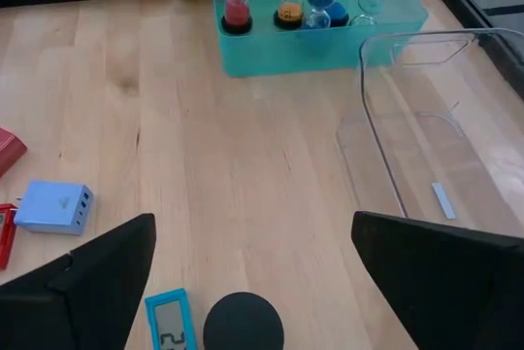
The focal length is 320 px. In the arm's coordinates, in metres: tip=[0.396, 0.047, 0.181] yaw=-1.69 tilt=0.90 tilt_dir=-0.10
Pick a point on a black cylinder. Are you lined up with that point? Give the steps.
Black cylinder: pixel (244, 322)
Spot straight below the gripper: (247, 309)
Offset right in the image ≈ -0.005 m
Offset up in the image ≈ -0.021 m
Image right, in the arm's axes = (cos(yaw), sin(yaw)) = (cos(-1.69), sin(-1.69)) = (-0.119, -0.993)
Image up, in the arm's axes = (-sin(yaw), cos(yaw)) = (0.993, -0.119)
Move = offset right × image right + offset up × image up = -0.005 × (-0.119, -0.993) + (-0.021) × (0.993, -0.119) = (-0.020, 0.007) m
Target = tip + move = (0.396, 0.047) + (-0.020, 0.007) = (0.376, 0.054) m
Length of the move = √((-0.020)² + 0.007²) = 0.021 m
Lined up (within 0.02 m)? 0.021 ≥ 0.02, so no
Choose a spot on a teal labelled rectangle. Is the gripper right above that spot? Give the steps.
Teal labelled rectangle: pixel (169, 329)
Spot straight below the gripper: (247, 309)
Offset right in the image ≈ -0.064 m
Offset up in the image ≈ -0.017 m
Image right, in the arm's axes = (cos(yaw), sin(yaw)) = (cos(-1.69), sin(-1.69)) = (-0.119, -0.993)
Image up, in the arm's axes = (-sin(yaw), cos(yaw)) = (0.993, -0.119)
Move = offset right × image right + offset up × image up = -0.064 × (-0.119, -0.993) + (-0.017) × (0.993, -0.119) = (-0.009, 0.066) m
Target = tip + move = (0.396, 0.047) + (-0.009, 0.066) = (0.387, 0.113) m
Length of the move = √((-0.009)² + 0.066²) = 0.067 m
Lined up (within 0.02 m)? 0.067 ≥ 0.02, so no
